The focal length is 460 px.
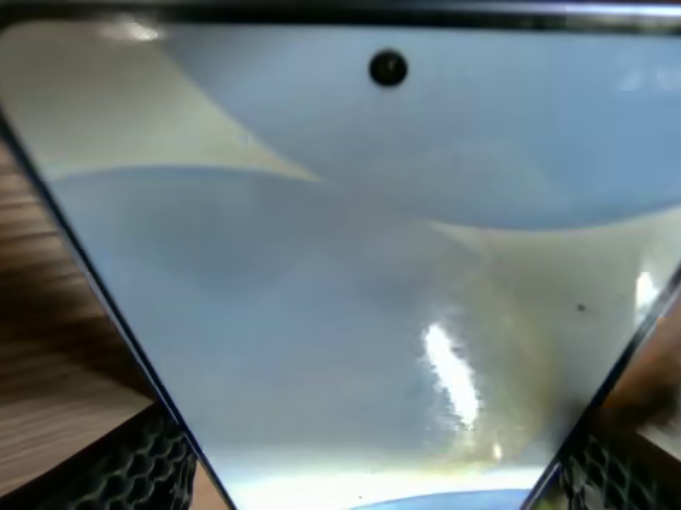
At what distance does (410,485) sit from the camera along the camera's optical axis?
0.095m

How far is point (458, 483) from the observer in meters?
0.094

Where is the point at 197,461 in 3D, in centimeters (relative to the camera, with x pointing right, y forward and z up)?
(-2.8, 9.6, -4.2)

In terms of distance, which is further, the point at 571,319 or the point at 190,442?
the point at 190,442

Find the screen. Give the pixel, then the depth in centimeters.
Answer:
(385, 255), 5.8 centimeters

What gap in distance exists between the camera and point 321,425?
0.272ft

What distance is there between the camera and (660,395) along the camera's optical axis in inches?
17.17

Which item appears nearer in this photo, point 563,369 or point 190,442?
point 563,369

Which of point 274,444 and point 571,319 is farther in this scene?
point 274,444

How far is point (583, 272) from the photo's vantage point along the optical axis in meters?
0.058

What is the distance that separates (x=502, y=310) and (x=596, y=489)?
4.2cm

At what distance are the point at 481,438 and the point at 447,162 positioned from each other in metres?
0.057

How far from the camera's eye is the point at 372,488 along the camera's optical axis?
96 millimetres

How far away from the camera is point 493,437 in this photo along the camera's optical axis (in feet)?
0.269

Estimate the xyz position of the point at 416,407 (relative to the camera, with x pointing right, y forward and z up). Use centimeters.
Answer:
(1.3, 7.8, -2.6)

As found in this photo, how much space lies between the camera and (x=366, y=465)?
0.297ft

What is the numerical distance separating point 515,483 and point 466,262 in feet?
0.202
